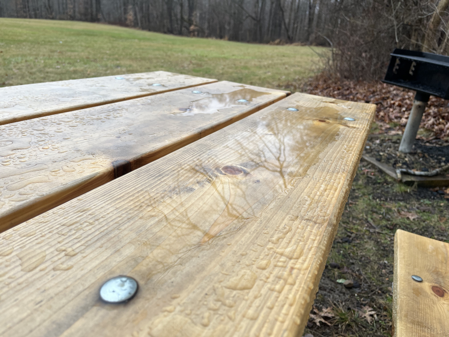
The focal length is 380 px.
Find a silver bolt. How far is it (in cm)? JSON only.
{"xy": [118, 289], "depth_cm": 24.2}
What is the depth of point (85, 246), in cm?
27.3
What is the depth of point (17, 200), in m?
0.322
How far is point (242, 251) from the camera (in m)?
0.278
